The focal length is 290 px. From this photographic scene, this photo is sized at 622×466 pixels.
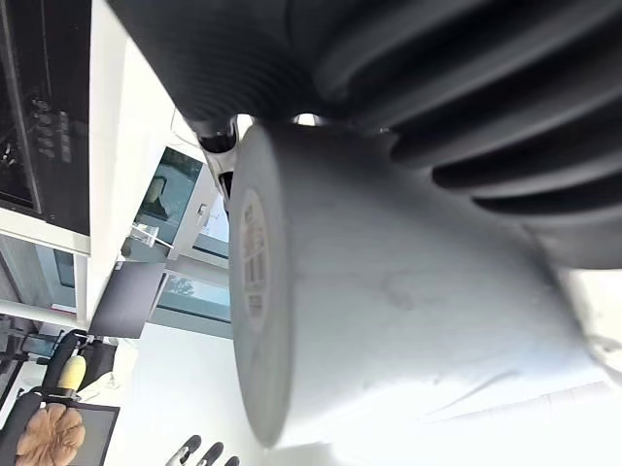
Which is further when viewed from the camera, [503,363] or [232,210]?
[232,210]

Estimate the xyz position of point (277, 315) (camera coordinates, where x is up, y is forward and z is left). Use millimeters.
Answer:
(-17, 63, 9)

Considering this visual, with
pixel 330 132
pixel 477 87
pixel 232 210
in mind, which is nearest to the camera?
pixel 477 87

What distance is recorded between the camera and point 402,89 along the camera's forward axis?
55mm

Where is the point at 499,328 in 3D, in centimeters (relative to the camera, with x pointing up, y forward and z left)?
(-2.1, 6.8, -4.2)

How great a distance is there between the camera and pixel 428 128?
5.8cm

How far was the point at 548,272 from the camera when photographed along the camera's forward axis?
71 mm

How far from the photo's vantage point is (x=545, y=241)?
0.066 m

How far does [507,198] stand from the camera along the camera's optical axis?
6.2 cm

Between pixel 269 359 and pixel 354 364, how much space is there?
0.067 ft

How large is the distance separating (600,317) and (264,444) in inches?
3.41

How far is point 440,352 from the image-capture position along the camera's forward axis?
2.55 inches

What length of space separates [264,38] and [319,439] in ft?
0.272

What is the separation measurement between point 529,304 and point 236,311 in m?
0.081

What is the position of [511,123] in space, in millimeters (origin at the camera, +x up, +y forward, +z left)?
(19, 50, -33)

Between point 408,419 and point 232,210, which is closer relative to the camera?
point 408,419

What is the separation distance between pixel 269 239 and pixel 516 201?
53 millimetres

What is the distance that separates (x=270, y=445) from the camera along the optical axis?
0.066m

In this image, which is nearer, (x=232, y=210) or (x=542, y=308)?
(x=542, y=308)

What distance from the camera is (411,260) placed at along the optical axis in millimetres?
62

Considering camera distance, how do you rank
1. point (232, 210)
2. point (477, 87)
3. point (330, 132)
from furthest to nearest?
point (232, 210) > point (330, 132) > point (477, 87)

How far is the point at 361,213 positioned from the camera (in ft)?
0.202
